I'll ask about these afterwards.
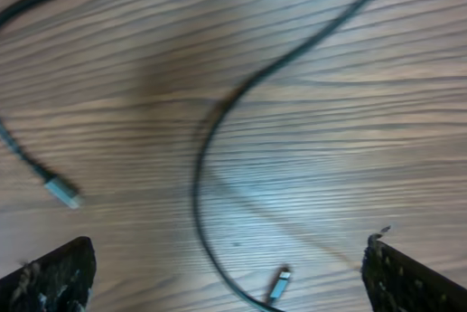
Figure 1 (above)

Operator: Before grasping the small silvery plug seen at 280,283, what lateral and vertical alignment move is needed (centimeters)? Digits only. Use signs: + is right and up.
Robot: +4.5, -15.1
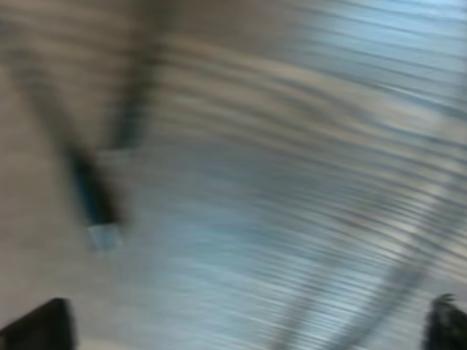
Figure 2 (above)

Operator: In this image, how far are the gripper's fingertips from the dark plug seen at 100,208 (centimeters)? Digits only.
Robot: 11.7
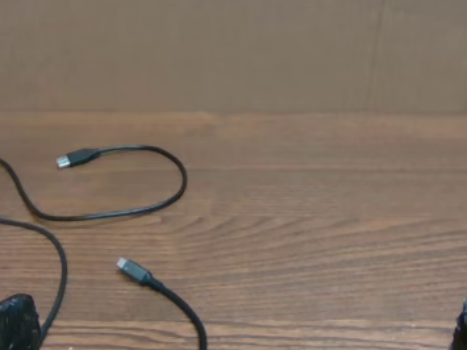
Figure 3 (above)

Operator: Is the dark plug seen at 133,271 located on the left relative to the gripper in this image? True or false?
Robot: true
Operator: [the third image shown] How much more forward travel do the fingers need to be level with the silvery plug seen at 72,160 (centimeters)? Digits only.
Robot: 37.1
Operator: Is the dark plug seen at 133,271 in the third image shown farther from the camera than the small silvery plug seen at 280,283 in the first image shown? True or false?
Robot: true
